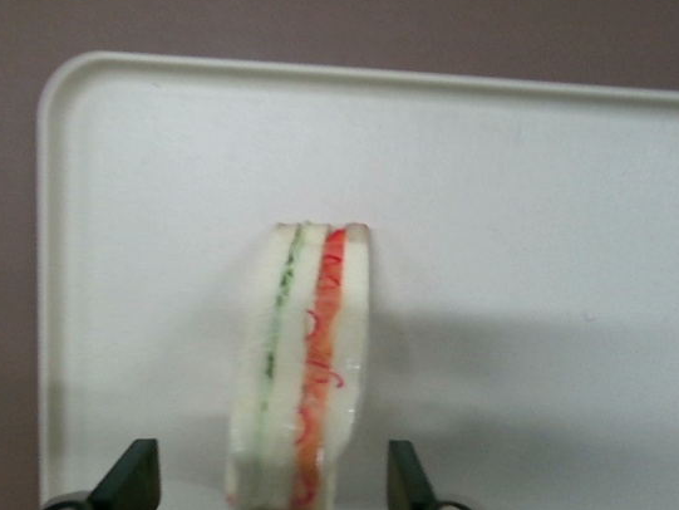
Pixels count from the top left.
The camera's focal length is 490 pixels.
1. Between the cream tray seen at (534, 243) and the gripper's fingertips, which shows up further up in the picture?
In the picture, the cream tray seen at (534, 243) appears further up.
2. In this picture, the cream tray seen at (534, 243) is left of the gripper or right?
Hmm, right.
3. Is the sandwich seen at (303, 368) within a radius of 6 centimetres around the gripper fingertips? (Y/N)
Y.
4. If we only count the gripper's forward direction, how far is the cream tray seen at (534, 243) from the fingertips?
About 8.7 centimetres, forward only.
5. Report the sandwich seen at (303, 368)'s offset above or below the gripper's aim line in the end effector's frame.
Shift 2.2 centimetres up.
